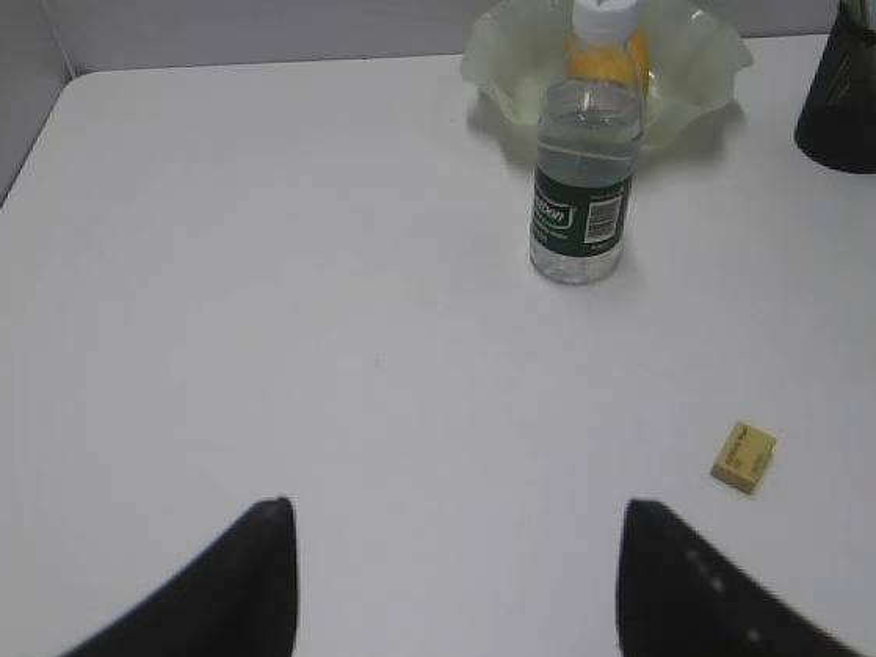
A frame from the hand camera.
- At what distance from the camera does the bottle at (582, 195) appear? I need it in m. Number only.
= 0.440
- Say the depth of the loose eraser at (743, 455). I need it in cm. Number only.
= 39.2
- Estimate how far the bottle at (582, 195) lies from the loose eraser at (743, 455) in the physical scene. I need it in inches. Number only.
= 6.5
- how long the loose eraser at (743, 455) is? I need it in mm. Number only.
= 34
